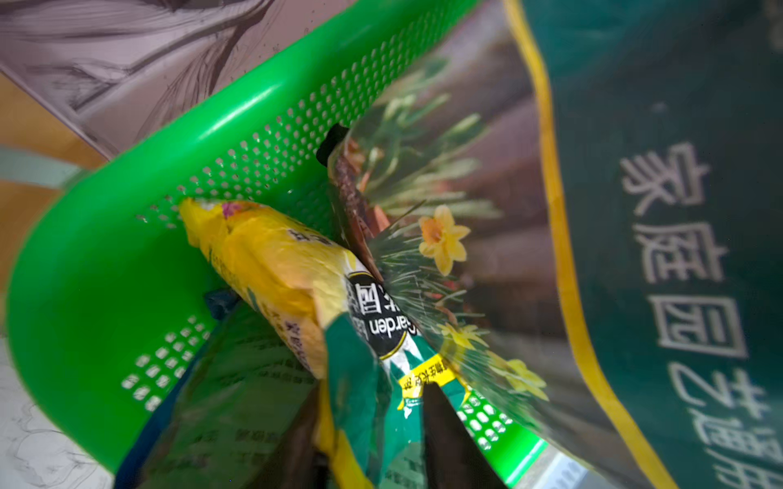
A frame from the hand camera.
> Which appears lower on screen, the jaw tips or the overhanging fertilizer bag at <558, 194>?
The jaw tips are lower in the image.
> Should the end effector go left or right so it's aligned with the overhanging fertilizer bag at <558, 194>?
The answer is right.
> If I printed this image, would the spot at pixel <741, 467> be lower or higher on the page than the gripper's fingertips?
The spot at pixel <741, 467> is lower in the image.
